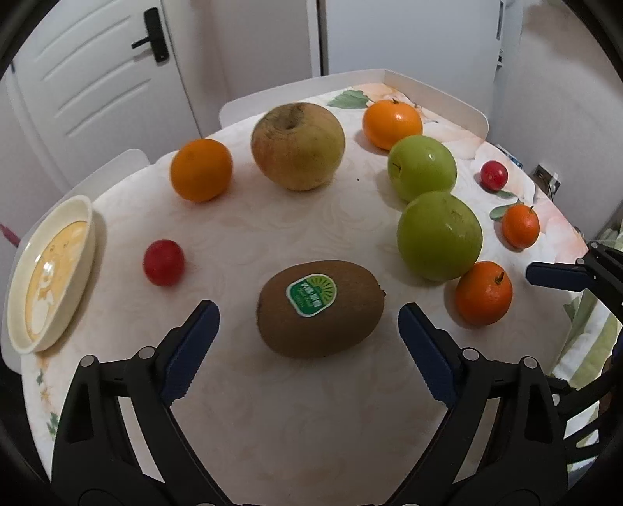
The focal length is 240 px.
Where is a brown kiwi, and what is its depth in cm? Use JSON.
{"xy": [319, 308], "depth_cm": 9.8}
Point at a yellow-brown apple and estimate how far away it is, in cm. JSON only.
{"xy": [298, 146], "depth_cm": 14.8}
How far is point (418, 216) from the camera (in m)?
0.116
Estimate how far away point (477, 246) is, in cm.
11.0
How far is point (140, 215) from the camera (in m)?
0.192
